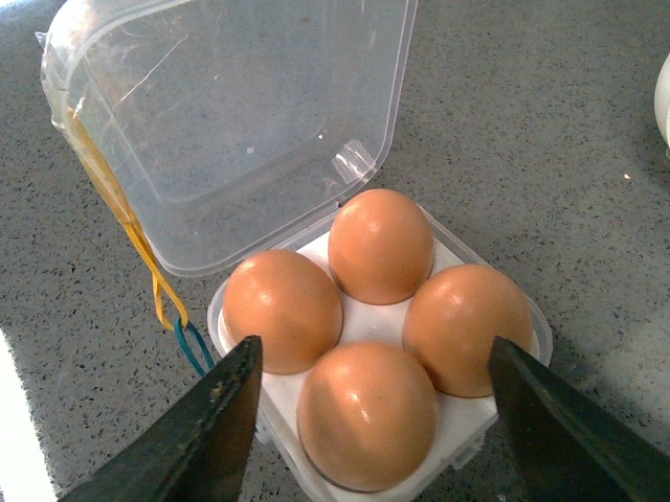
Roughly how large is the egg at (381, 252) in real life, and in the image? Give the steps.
Real size ≈ 4.3 cm
Edge pixels: (381, 189), (381, 304)
Apparent size = 304 − 189 = 115 px
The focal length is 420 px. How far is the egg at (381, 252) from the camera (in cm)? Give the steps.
Depth = focal length × real size ÷ apparent size = 420 × 4.3 ÷ 115 = 15.7 cm
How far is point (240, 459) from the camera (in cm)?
9.2
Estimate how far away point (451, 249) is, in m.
0.171
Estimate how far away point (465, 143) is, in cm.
25.5
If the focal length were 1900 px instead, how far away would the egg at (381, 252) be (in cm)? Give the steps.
Depth = focal length × real size ÷ apparent size = 1900 × 4.3 ÷ 115 = 71.0 cm
